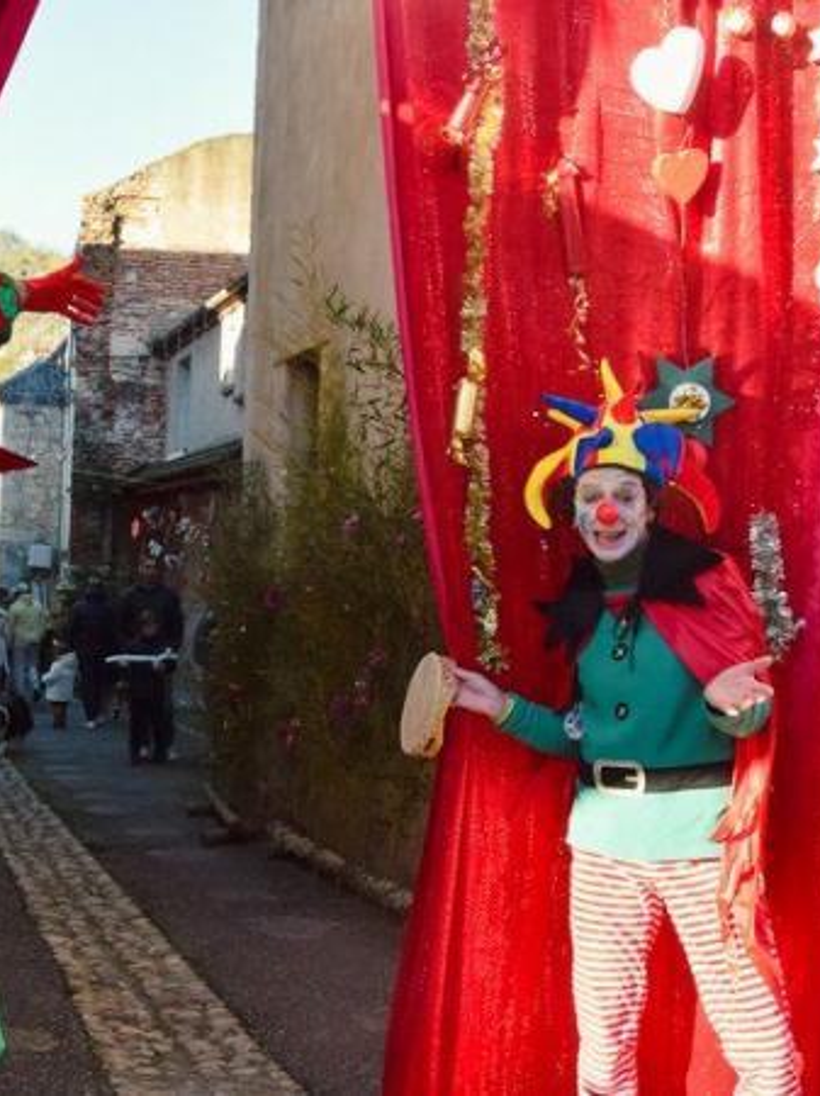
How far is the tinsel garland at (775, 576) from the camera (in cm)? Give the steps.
Endpoints: (755, 513), (786, 654)
Actual size ≈ 29.1 cm
Size in pixels = √((786 − 755)² + (654 − 513)²) = 144 px
Focal length ≈ 1660 px
Distance from the camera = focal length × actual size / size in pixels = 1660 × 29.1 / 144 = 335.5 cm
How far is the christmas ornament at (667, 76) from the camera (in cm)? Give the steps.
Endpoints: (678, 26), (678, 115)
Actual size ≈ 18.4 cm
Size in pixels = 115 − 26 = 89 px
Distance from the camera = focal length × actual size / size in pixels = 1660 × 18.4 / 89 = 343.2 cm
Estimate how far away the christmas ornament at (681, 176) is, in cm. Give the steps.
Endpoints: (651, 172), (709, 172)
Actual size ≈ 12.2 cm
Size in pixels = 709 − 651 = 58 px
Distance from the camera = focal length × actual size / size in pixels = 1660 × 12.2 / 58 = 349.2 cm
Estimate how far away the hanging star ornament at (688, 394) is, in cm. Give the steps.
Endpoints: (653, 365), (732, 408)
Actual size ≈ 18.5 cm
Size in pixels = √((732 − 653)² + (408 − 365)²) = 90 px
Distance from the camera = focal length × actual size / size in pixels = 1660 × 18.5 / 90 = 341.2 cm
